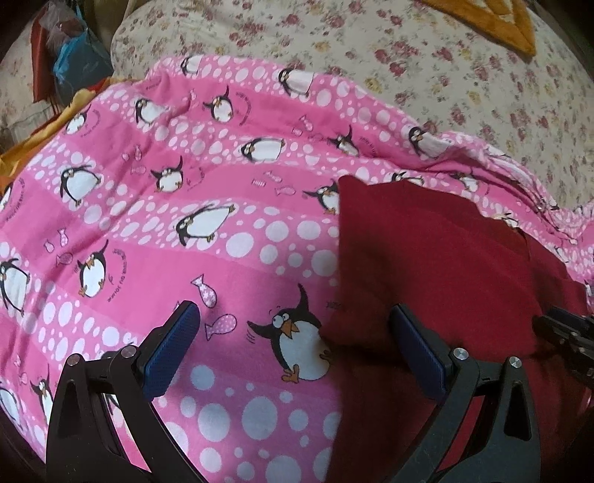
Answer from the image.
Length of the straight line joining the pink penguin blanket near (223, 238) and pixel (290, 51)?
Options: 169mm | 320mm | 605mm

320mm

Tell which is farther away: pixel (265, 251) or pixel (290, 51).
Options: pixel (290, 51) | pixel (265, 251)

pixel (290, 51)

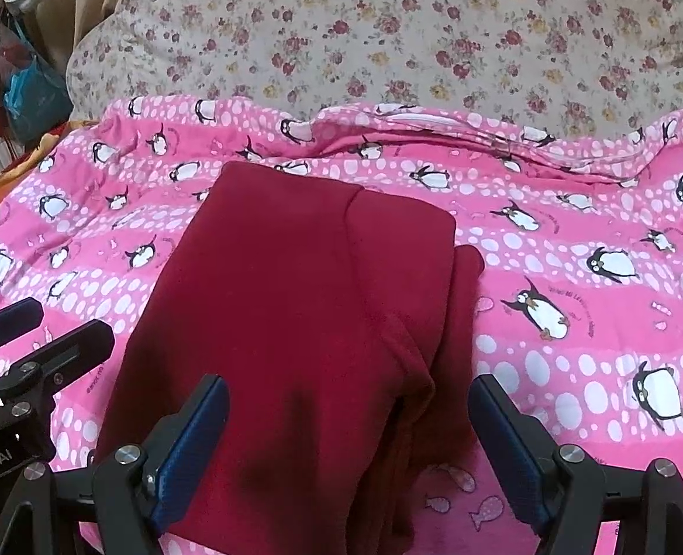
Length of the straight line joining the pink penguin blanket near (603, 233) and pixel (422, 51)?
Options: 347mm | 191mm

347mm

Tell which is farther away: pixel (422, 51) or the pink penguin blanket near (603, 233).
Options: the pink penguin blanket near (603, 233) | pixel (422, 51)

pixel (422, 51)

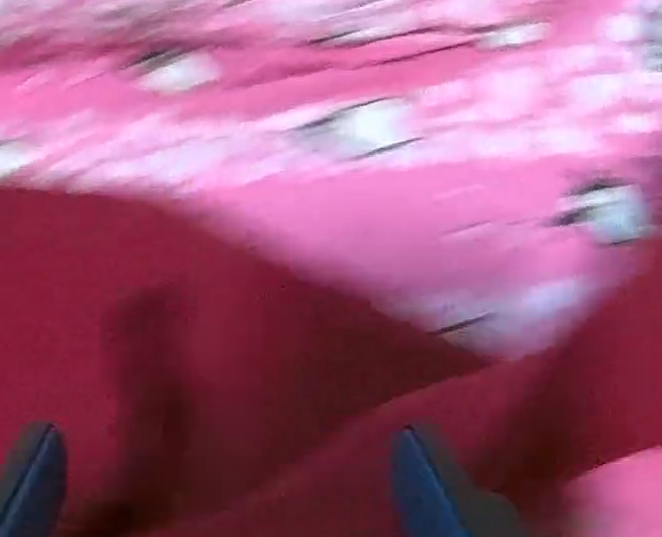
Length of the straight line joining pixel (264, 166) and pixel (83, 348)?
Options: 71mm | 118mm

118mm

Tell which is farther away: pixel (281, 118) or pixel (502, 324).
Options: pixel (281, 118) | pixel (502, 324)

pixel (281, 118)

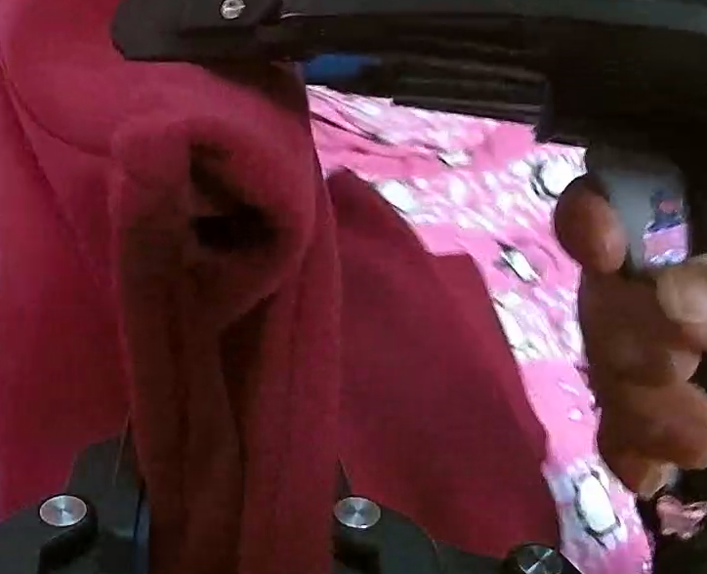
Length of the straight line joining pixel (279, 250) and pixel (481, 256)?
Options: 404mm | 641mm

404mm

Tell which is farther away: pixel (33, 553) or pixel (481, 256).
Options: pixel (33, 553) | pixel (481, 256)

pixel (481, 256)

